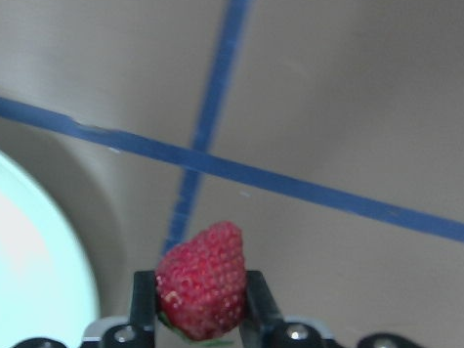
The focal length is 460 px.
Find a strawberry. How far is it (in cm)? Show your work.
Pixel: (203, 280)
Edges: (196, 235), (207, 341)
Size in the image = √((207 − 196)² + (341 − 235)²) = 107 px
Physical size ≈ 3.2 cm
Distance = focal length × physical size ÷ size in the image = 460 × 3.2 ÷ 107 = 13.8 cm
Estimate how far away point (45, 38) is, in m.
0.210
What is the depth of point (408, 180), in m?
0.222
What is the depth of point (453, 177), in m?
0.220
